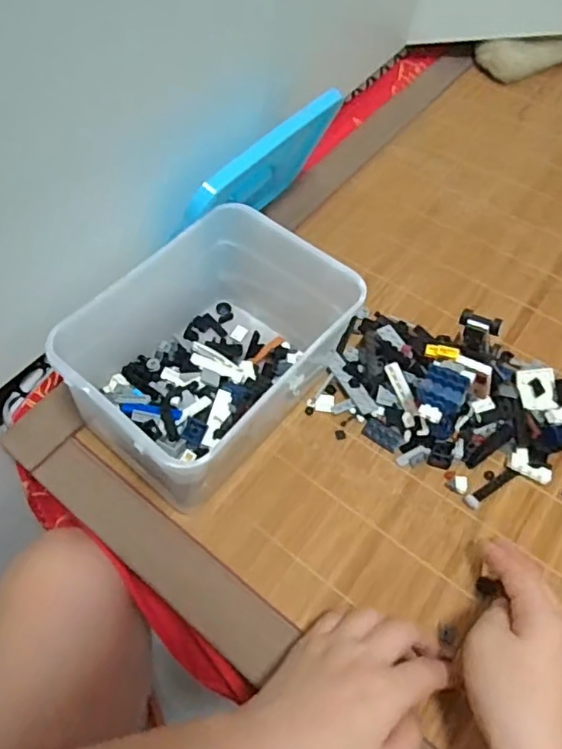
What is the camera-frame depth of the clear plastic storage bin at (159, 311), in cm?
46.8
